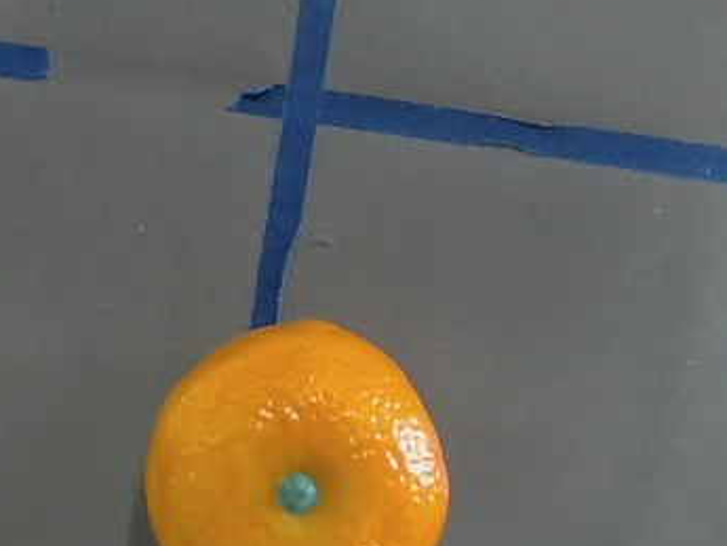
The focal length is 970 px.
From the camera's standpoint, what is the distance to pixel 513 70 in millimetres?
273

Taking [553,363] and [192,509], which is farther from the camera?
[553,363]

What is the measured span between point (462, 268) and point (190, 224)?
77 millimetres

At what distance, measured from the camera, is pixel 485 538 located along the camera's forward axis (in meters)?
0.276

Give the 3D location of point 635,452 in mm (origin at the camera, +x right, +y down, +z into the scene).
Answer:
(74, 49, 277)

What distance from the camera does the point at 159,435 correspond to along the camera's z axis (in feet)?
0.741

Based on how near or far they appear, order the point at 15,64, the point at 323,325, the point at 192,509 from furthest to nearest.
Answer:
1. the point at 15,64
2. the point at 323,325
3. the point at 192,509

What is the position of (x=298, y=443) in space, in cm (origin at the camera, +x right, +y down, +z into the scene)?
(-1.5, 3.8, 21.6)

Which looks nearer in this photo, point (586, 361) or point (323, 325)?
point (323, 325)

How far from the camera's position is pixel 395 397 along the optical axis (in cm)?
22.8

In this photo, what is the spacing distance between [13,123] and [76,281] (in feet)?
0.157

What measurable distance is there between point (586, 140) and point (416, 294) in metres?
0.064

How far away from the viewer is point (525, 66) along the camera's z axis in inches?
10.75

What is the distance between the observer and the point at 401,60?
27.1cm

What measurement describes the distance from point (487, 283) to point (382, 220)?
1.34 inches

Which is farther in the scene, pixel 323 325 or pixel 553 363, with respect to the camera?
pixel 553 363

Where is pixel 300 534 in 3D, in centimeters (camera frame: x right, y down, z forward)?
(-1.4, 5.7, 21.6)

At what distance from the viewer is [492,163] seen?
273mm

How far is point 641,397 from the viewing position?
0.277 meters

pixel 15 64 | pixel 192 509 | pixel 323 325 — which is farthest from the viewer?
pixel 15 64

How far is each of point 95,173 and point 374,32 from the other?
8.7 centimetres

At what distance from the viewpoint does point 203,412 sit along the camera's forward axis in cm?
21.9

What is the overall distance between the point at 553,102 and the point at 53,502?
0.585 feet
